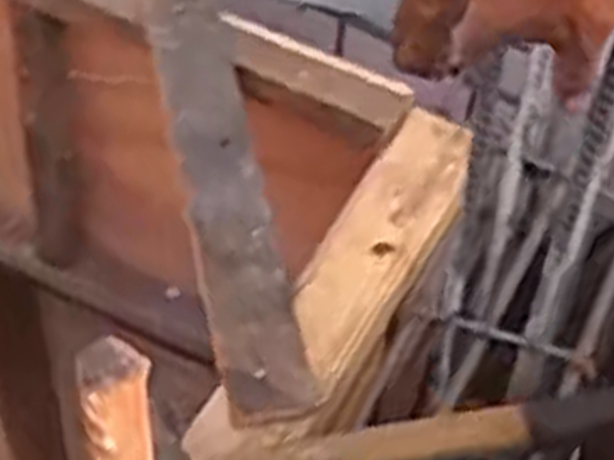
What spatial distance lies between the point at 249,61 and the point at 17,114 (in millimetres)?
273

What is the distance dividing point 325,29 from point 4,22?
309 mm

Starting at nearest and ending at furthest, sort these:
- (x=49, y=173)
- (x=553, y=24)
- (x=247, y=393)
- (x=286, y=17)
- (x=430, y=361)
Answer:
(x=553, y=24)
(x=247, y=393)
(x=430, y=361)
(x=286, y=17)
(x=49, y=173)

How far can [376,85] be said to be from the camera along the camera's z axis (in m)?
1.04

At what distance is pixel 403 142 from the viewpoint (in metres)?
1.01

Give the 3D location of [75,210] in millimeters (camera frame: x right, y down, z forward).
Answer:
(-229, -19, 1310)

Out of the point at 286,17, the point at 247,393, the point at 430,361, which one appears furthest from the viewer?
the point at 286,17

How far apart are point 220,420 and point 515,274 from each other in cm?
26.4

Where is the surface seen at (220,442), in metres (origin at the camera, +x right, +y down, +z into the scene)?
(-0.054, 0.132, 0.825)

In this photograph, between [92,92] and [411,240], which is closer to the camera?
[411,240]

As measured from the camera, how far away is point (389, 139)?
1.01 m

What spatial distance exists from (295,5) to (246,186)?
265 millimetres

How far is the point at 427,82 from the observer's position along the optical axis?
1.10 meters

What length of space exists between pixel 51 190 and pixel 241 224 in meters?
0.42

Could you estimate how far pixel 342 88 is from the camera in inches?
40.90

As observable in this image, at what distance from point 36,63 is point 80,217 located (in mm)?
190

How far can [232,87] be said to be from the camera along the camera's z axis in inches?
39.97

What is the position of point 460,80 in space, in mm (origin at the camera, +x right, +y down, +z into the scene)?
(130, -127, 1123)

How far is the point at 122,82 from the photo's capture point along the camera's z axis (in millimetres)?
1189

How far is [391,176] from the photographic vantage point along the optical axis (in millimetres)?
993

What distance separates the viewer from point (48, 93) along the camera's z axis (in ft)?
3.99

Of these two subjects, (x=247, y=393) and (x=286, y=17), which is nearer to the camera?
(x=247, y=393)
